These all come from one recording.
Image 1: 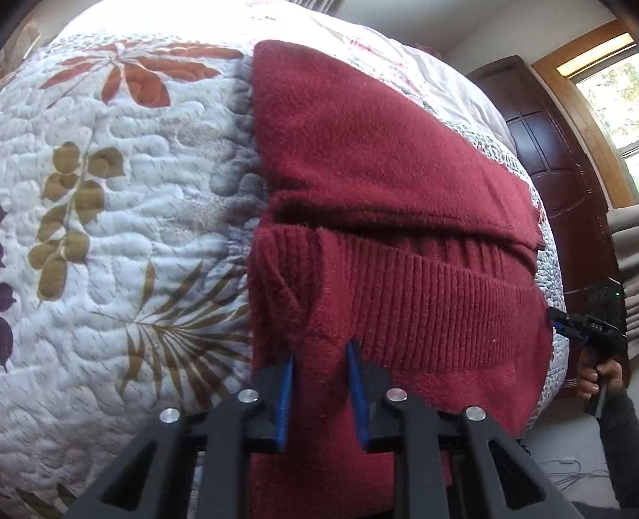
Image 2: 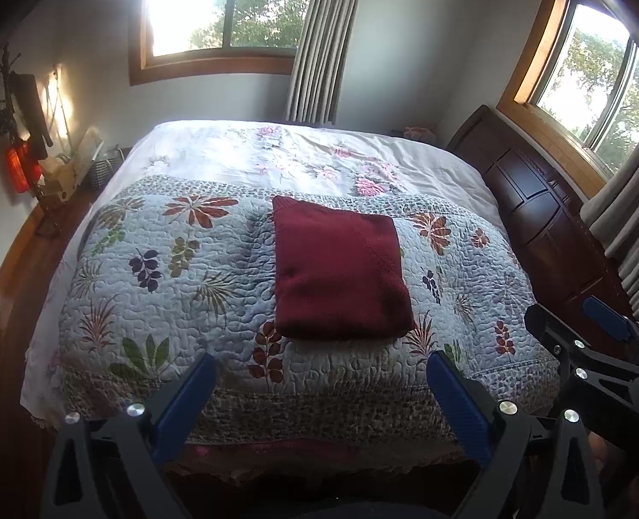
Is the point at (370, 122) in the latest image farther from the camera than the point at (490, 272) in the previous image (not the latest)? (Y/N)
Y.
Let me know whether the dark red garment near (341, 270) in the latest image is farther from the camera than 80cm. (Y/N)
N.
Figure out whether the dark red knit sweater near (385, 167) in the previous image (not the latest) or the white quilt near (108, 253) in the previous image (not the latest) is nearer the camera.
white quilt
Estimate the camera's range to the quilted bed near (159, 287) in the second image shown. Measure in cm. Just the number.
41.0
